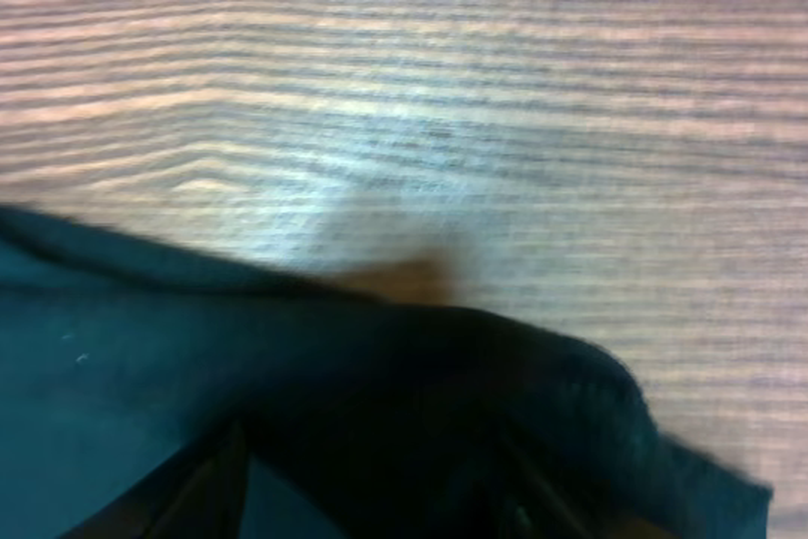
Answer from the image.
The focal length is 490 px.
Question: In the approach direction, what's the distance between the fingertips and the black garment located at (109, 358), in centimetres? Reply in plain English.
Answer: About 2.9 centimetres along the axis.

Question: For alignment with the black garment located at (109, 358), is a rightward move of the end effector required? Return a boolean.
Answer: false

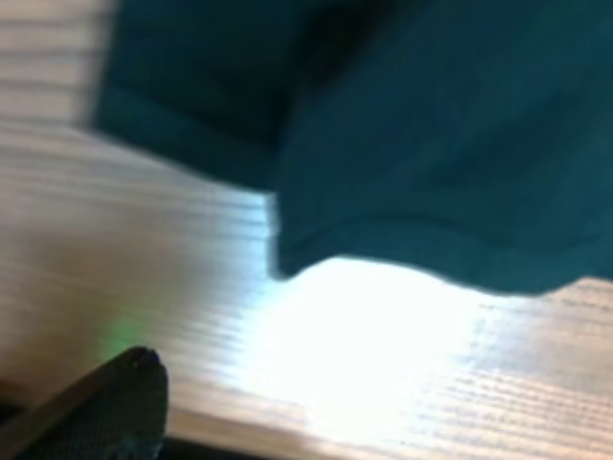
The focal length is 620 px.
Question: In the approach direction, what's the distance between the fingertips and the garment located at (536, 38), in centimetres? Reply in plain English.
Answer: About 8.9 centimetres along the axis.

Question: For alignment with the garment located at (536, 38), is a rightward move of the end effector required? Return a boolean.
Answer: true

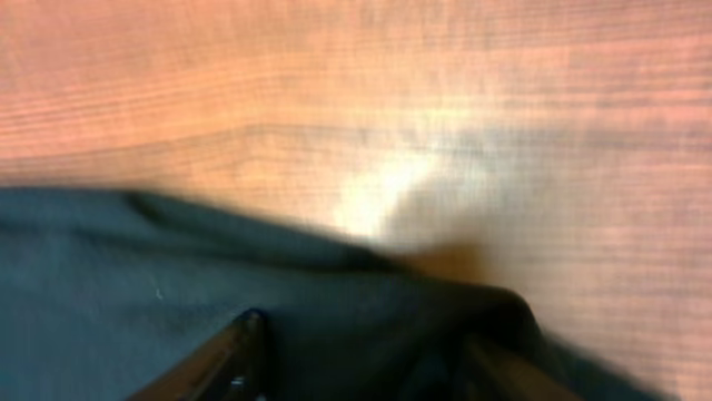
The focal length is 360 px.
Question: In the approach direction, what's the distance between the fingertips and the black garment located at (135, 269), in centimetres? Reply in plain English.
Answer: About 4.8 centimetres along the axis.

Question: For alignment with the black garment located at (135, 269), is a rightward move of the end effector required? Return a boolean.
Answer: false

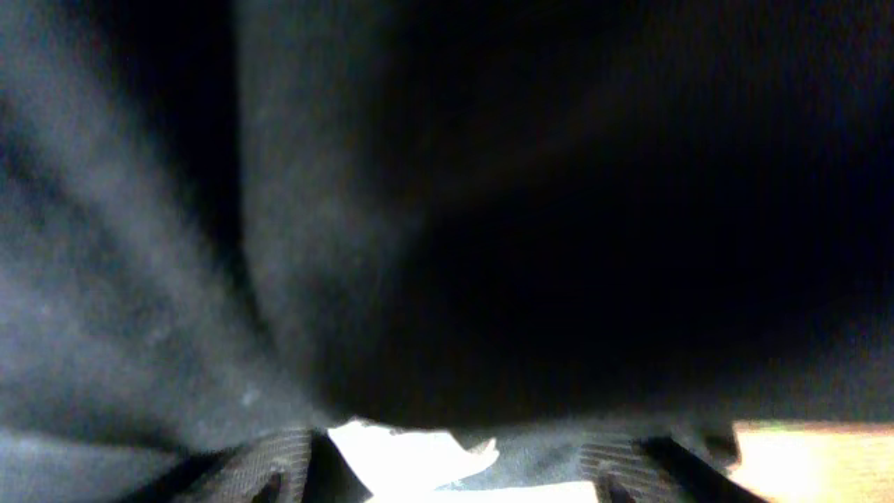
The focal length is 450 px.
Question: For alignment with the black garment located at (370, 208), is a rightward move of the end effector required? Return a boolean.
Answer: false

